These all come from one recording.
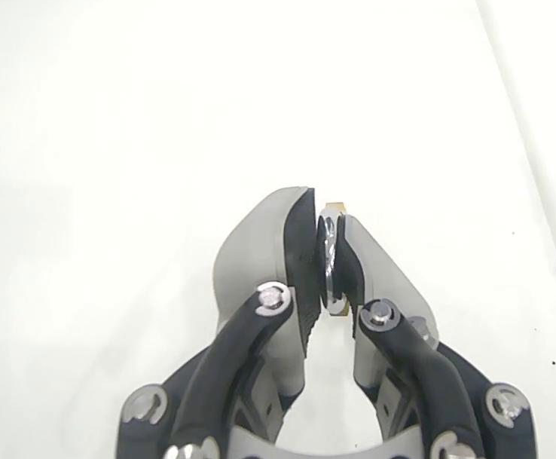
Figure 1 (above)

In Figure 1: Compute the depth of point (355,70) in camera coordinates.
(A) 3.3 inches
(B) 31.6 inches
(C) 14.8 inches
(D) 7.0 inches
D
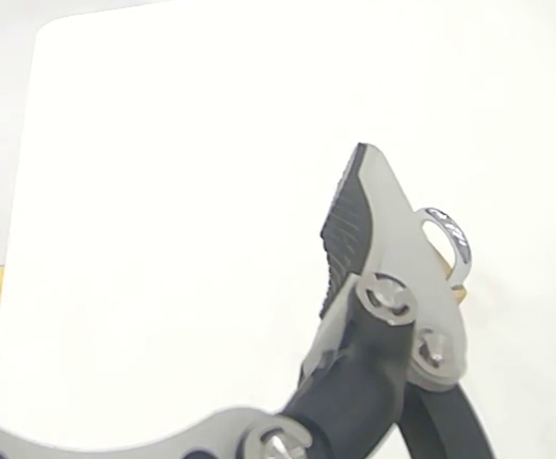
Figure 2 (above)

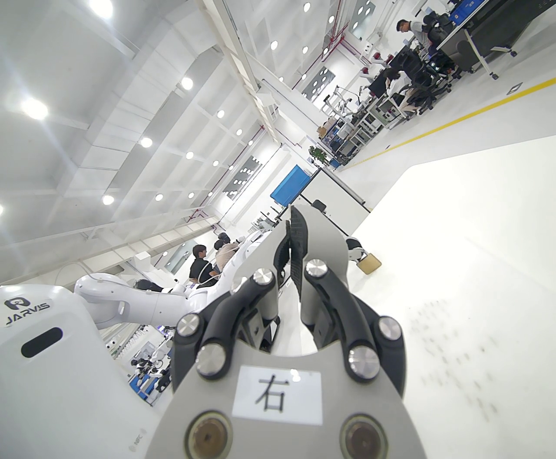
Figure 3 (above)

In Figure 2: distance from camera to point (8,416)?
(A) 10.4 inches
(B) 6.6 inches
A
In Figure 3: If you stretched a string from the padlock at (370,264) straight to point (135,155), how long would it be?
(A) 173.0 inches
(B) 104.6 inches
A
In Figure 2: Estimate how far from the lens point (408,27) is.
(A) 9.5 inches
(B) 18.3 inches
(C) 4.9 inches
B
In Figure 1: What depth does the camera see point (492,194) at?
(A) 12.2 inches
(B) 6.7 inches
B
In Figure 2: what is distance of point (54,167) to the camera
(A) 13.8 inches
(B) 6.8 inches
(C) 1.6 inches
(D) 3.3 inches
A
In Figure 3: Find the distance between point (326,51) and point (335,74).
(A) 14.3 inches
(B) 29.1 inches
B
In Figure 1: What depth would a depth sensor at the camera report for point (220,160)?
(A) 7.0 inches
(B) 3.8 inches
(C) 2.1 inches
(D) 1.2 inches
A
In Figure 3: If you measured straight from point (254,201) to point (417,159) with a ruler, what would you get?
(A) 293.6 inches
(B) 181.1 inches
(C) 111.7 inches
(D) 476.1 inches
B
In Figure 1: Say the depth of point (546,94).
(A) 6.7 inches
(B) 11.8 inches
A
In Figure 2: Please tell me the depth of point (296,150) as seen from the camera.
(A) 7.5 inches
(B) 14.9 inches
B
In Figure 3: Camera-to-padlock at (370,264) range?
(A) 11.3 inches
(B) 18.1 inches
B
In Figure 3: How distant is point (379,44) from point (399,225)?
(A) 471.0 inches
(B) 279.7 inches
B
